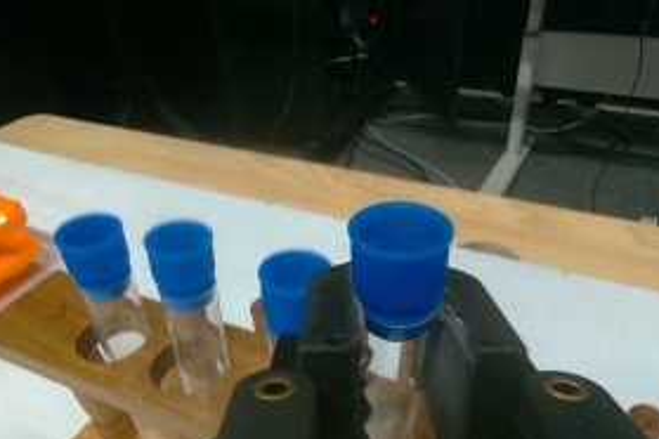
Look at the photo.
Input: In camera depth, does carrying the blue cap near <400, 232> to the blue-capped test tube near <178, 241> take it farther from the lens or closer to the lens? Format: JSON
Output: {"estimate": "farther"}
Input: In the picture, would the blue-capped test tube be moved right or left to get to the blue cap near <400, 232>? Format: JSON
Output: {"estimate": "right"}
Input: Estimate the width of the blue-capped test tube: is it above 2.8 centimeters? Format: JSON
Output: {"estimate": false}
